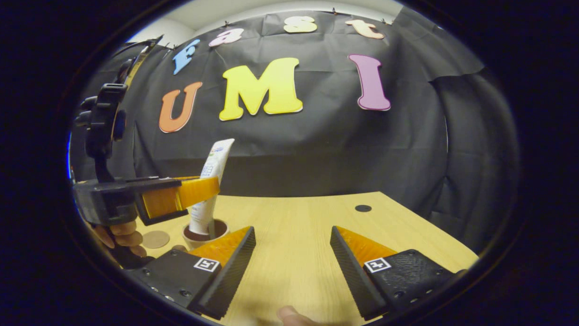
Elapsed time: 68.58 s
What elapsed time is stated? The stated elapsed time is 68.58 s.
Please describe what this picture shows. A fisheye view shows black and orange grippers around a table, with a white tube standing in a small round container and colourful letters on a dark backdrop.
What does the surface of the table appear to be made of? Light-coloured wood or wood laminate.
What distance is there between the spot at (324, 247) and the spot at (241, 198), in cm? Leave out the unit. 38.4
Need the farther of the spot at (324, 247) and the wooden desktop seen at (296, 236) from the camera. wooden desktop seen at (296, 236)
